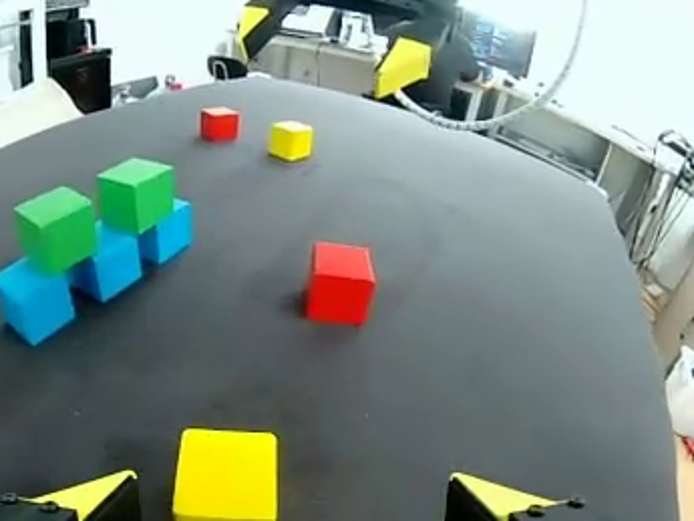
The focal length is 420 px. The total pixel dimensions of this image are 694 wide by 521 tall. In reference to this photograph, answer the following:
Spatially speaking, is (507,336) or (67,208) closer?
(67,208)

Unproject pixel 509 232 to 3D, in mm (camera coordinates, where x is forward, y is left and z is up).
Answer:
(372, -151, 29)

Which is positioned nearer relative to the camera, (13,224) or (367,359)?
(367,359)

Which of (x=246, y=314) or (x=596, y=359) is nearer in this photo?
(x=246, y=314)

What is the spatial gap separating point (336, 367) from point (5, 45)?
2.116 m

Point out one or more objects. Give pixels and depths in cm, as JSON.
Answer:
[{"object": "yellow cube", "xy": [226, 485], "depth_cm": 10.7}]

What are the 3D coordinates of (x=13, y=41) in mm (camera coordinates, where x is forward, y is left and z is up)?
(1260, 1400, 1070)

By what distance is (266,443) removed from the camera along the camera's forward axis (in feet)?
0.402

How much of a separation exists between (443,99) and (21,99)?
1.741 metres

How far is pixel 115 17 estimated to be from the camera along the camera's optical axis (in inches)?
72.10

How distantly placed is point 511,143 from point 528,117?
25.5 centimetres

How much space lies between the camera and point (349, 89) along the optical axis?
266.6 centimetres

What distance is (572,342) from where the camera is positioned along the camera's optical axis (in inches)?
10.03

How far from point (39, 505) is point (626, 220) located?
3.009 metres

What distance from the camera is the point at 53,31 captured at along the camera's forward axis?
1.349m

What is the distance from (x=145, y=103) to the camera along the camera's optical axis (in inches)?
21.15

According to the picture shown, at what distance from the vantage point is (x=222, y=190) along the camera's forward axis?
0.329 m

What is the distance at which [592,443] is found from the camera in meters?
0.184
